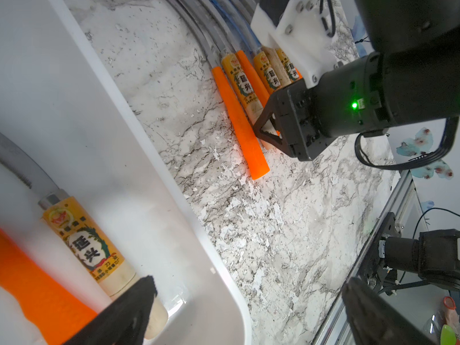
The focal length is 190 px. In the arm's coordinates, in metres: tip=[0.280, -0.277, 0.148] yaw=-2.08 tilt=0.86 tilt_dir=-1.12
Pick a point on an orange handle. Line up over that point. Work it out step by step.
Orange handle: pixel (244, 132)
Spot straight below the gripper: (174, 248)
Error right in the picture ≈ 0.075 m
Error up in the picture ≈ 0.134 m
Picture right, in the arm's axes = (cos(yaw), sin(yaw)) = (cos(-2.08), sin(-2.08)) = (-0.487, -0.873)
Picture up, in the arm's axes = (-sin(yaw), cos(yaw)) = (0.873, -0.487)
Move = error right × picture right + error up × picture up = 0.075 × (-0.487, -0.873) + 0.134 × (0.873, -0.487) = (0.080, -0.131) m
New position = tip + move = (0.280, -0.277) + (0.080, -0.131) = (0.360, -0.408) m
Distance to move = √(0.080² + (-0.131)²) = 0.153 m
Lined up to begin with (within 0.02 m)? 0.153 ≥ 0.02, so no
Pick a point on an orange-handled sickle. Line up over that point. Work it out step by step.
Orange-handled sickle: pixel (261, 92)
Spot straight below the gripper: (174, 248)
Error right in the picture ≈ 0.101 m
Error up in the picture ≈ 0.195 m
Picture right, in the arm's axes = (cos(yaw), sin(yaw)) = (cos(-2.08), sin(-2.08)) = (-0.487, -0.873)
Picture up, in the arm's axes = (-sin(yaw), cos(yaw)) = (0.873, -0.487)
Move = error right × picture right + error up × picture up = 0.101 × (-0.487, -0.873) + 0.195 × (0.873, -0.487) = (0.121, -0.183) m
New position = tip + move = (0.280, -0.277) + (0.121, -0.183) = (0.401, -0.460) m
Distance to move = √(0.121² + (-0.183)²) = 0.219 m
Lined up to begin with (within 0.02 m)? 0.219 ≥ 0.02, so no
